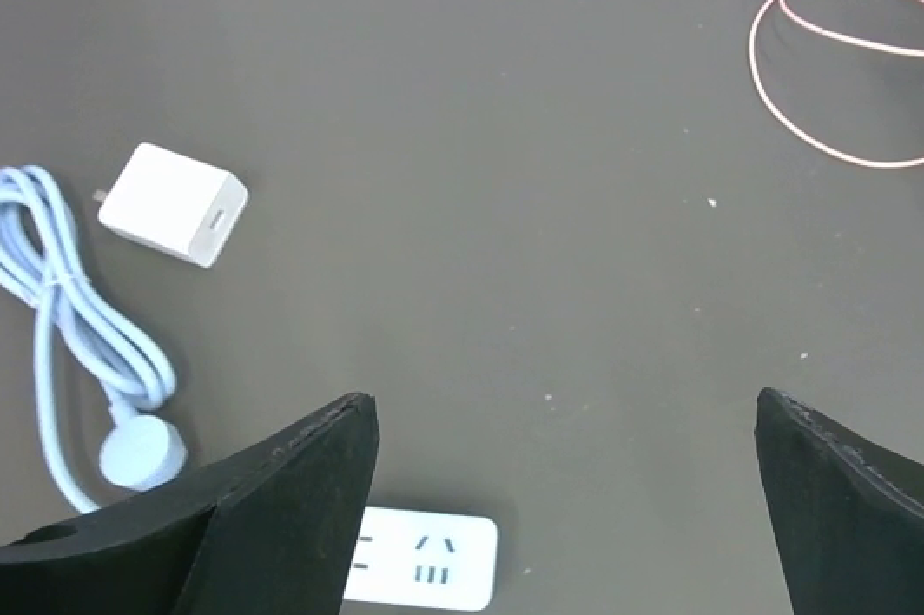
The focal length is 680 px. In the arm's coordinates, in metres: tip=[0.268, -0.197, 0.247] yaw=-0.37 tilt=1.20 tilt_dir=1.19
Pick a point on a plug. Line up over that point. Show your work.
Plug: pixel (421, 560)
Spot straight below the gripper: (560, 491)
Offset right in the picture: about -0.068 m
Offset up in the picture: about -0.035 m
Picture right, in the arm's axes = (cos(yaw), sin(yaw)) = (cos(-0.37), sin(-0.37)) = (0.932, -0.362)
Picture up, in the arm's axes = (-sin(yaw), cos(yaw)) = (0.362, 0.932)
Move = offset right * picture right + offset up * picture up = -0.068 * (0.932, -0.362) + (-0.035) * (0.362, 0.932) = (-0.076, -0.008) m
Target = tip + move = (0.268, -0.197) + (-0.076, -0.008) = (0.192, -0.205) m
Length of the move = sqrt((-0.076)^2 + (-0.008)^2) = 0.076 m
Lined up before the move (within 0.02 m)? 0.076 >= 0.02, so no
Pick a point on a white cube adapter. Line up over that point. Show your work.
White cube adapter: pixel (174, 204)
Spot straight below the gripper: (560, 491)
Offset right in the picture: about -0.217 m
Offset up in the picture: about 0.152 m
Picture right, in the arm's axes = (cos(yaw), sin(yaw)) = (cos(-0.37), sin(-0.37)) = (0.932, -0.362)
Picture up, in the arm's axes = (-sin(yaw), cos(yaw)) = (0.362, 0.932)
Move = offset right * picture right + offset up * picture up = -0.217 * (0.932, -0.362) + 0.152 * (0.362, 0.932) = (-0.147, 0.220) m
Target = tip + move = (0.268, -0.197) + (-0.147, 0.220) = (0.121, 0.023) m
Length of the move = sqrt((-0.147)^2 + 0.220^2) = 0.265 m
Lined up before the move (within 0.02 m)? 0.265 >= 0.02, so no
